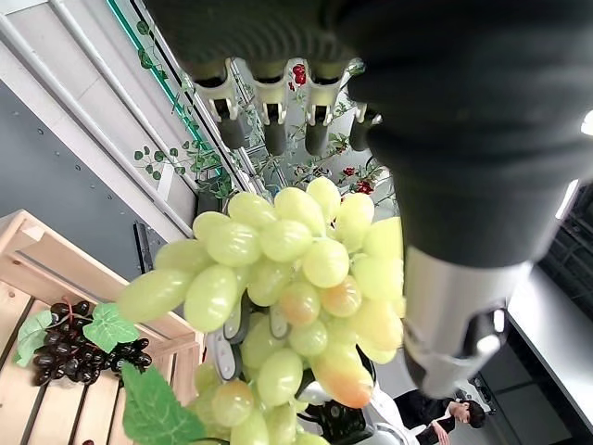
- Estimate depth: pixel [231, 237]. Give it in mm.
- 141 mm
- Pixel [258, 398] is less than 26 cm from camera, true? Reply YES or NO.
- YES
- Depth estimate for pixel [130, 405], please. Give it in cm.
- 19.5 cm
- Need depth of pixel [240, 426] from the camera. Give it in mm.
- 159 mm
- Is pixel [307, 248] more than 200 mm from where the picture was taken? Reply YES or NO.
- NO
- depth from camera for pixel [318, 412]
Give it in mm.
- 235 mm
